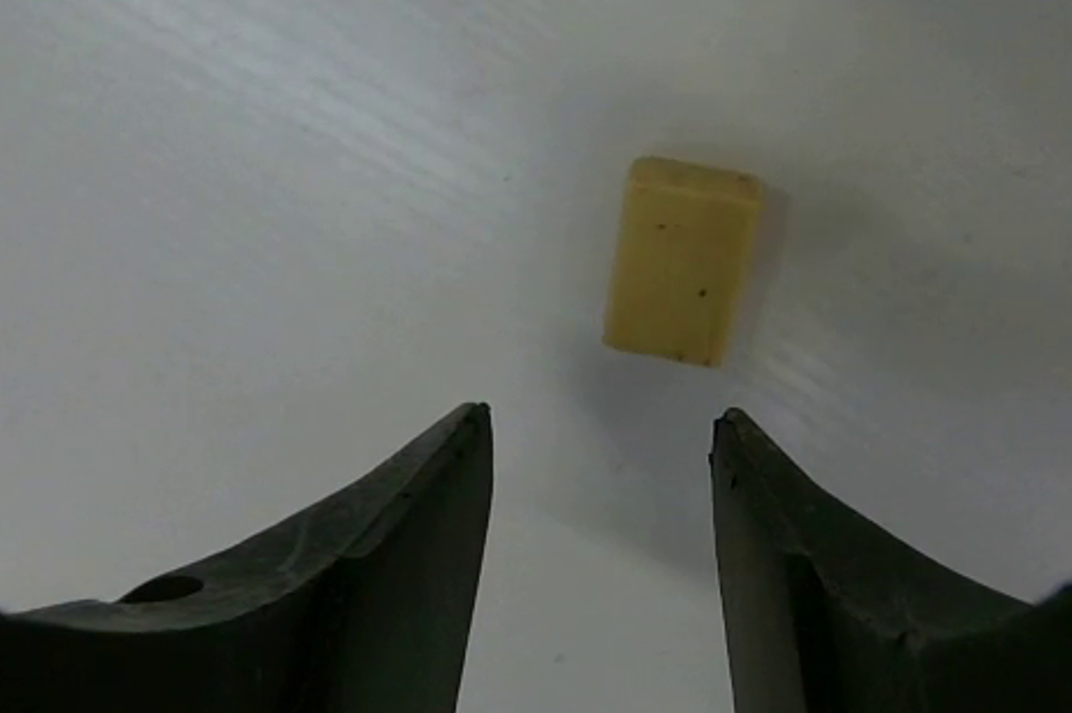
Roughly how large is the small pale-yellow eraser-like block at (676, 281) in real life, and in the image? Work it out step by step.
Real size ≈ 3.3 cm
Endpoints: (663, 355), (699, 166)
Size in pixels = sqrt((699 - 663)^2 + (355 - 166)^2) = 192 px
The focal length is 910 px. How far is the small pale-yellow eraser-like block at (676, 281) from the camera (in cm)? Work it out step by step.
Depth = focal length * real size / size in pixels = 910 * 3.3 / 192 = 15.6 cm
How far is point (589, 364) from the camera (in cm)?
17.6
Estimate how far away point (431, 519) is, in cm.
10.8
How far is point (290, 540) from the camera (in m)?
0.090
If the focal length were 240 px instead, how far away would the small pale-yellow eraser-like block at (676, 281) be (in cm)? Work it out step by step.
Depth = focal length * real size / size in pixels = 240 * 3.3 / 192 = 4.1 cm
